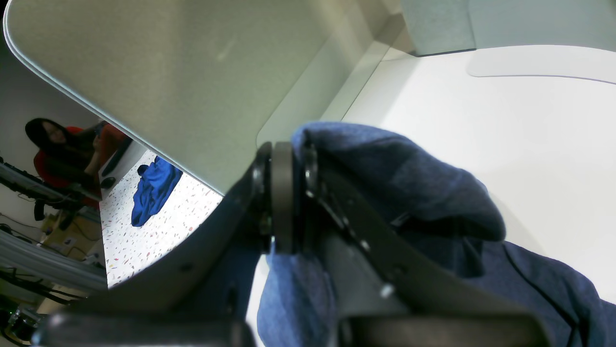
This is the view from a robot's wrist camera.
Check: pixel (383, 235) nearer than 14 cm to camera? yep
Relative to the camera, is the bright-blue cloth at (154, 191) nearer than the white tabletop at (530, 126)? nope
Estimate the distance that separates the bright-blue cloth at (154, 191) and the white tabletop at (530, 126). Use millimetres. Roughly 858 mm in a straight line.
